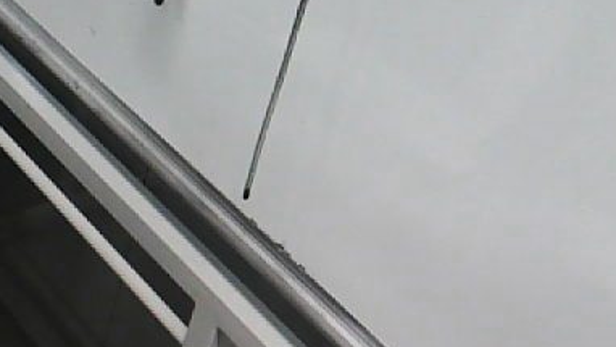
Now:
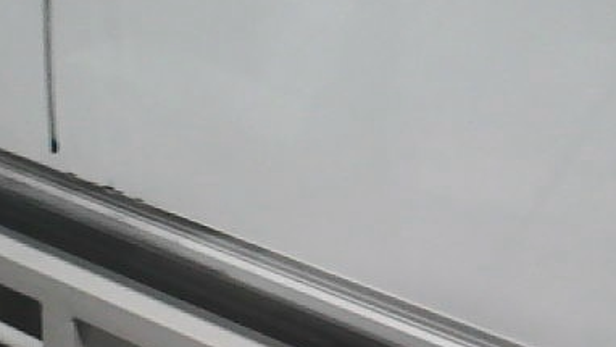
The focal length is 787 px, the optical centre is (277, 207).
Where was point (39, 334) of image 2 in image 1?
[186, 322]
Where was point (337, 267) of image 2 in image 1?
out of view
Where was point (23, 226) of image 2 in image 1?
[198, 235]
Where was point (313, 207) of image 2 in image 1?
[446, 344]
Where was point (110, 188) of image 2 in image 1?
[281, 247]
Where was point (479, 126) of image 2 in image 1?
out of view
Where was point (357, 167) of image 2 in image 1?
[495, 333]
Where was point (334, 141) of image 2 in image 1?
[483, 305]
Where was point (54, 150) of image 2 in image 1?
[244, 197]
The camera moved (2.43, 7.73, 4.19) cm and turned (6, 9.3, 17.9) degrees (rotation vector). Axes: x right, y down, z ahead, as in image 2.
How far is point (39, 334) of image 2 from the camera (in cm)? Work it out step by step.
Match in image 1: (186, 322)
Lens distortion: small
Corrected for the turn = (186, 322) rotated by (-6, -9.3, -17.9) degrees = (107, 456)
Parallax in y = 456 - 334 = 122 px
Pixels from centre = 456 - 207 = 249 px
Depth = (focal length · move down - pixels from centre · move ahead) / parallax = (787 · 7.73 - 249 · 4.19) / 122 = (6083.51 - 1043.31) / 122 = 5040.2 / 122 = 41.3 cm
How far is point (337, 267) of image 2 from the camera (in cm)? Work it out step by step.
Match in image 1: out of view, so can't triangulate
Depth by eye ≈ 30.6 cm
